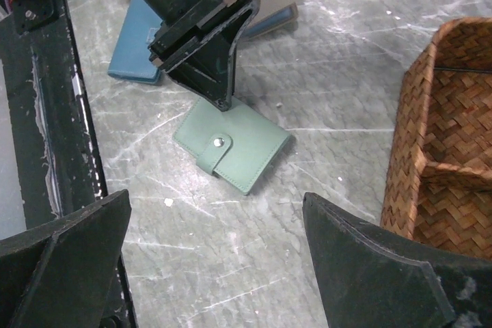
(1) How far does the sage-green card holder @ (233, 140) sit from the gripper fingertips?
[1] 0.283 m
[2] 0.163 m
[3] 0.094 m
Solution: [2]
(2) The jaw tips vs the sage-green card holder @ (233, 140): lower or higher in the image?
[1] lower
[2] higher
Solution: [1]
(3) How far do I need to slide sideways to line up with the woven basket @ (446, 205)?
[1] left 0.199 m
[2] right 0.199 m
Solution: [2]
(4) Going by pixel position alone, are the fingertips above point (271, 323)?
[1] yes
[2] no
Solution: [1]
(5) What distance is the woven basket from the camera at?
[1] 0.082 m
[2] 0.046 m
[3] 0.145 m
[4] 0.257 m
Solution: [4]
